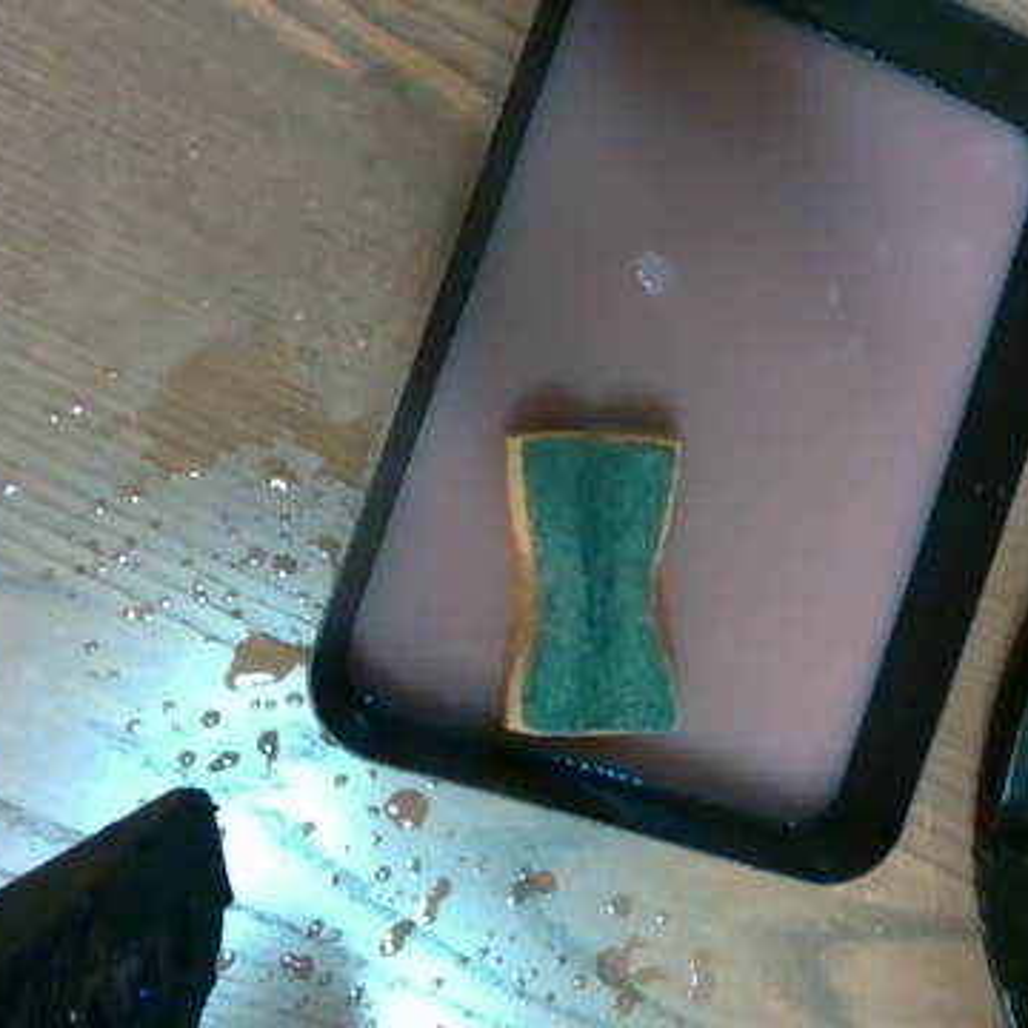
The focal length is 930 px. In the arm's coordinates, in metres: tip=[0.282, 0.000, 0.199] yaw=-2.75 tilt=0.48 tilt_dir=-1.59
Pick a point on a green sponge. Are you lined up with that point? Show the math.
Green sponge: at (586, 475)
Spot straight below the gripper: (467, 607)
Gap right in the picture: about 0.033 m
Gap up in the picture: about 0.041 m
Picture right, in the arm's axes = (cos(yaw), sin(yaw)) = (cos(-2.75), sin(-2.75)) = (-0.924, -0.382)
Picture up, in the arm's axes = (-sin(yaw), cos(yaw)) = (0.382, -0.924)
Move = gap right * picture right + gap up * picture up = 0.033 * (-0.924, -0.382) + 0.041 * (0.382, -0.924) = (-0.015, -0.050) m
New position = tip + move = (0.282, 0.000) + (-0.015, -0.050) = (0.267, -0.050) m
Distance to move = sqrt((-0.015)^2 + (-0.050)^2) = 0.052 m
Lined up (within 0.02 m)? 0.052 >= 0.02, so no
